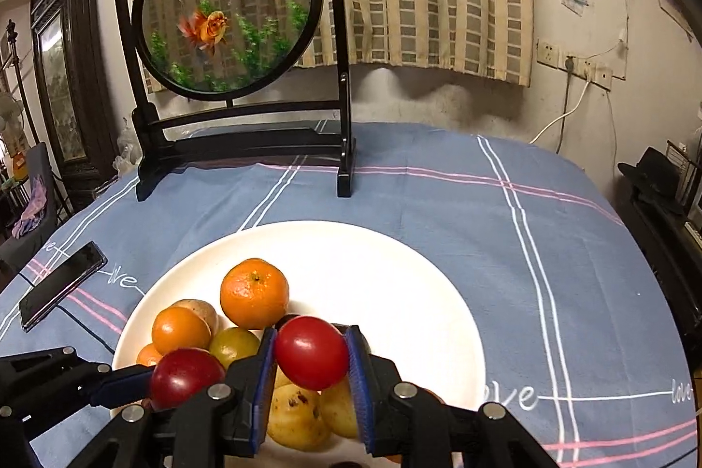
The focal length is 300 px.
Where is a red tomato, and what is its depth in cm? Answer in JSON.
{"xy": [310, 350], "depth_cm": 10.2}
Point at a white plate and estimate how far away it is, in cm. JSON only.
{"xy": [348, 274], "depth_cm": 24.5}
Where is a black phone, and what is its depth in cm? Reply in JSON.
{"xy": [79, 265], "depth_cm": 30.4}
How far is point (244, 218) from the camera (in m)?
0.345
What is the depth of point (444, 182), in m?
0.347
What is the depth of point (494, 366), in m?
0.172
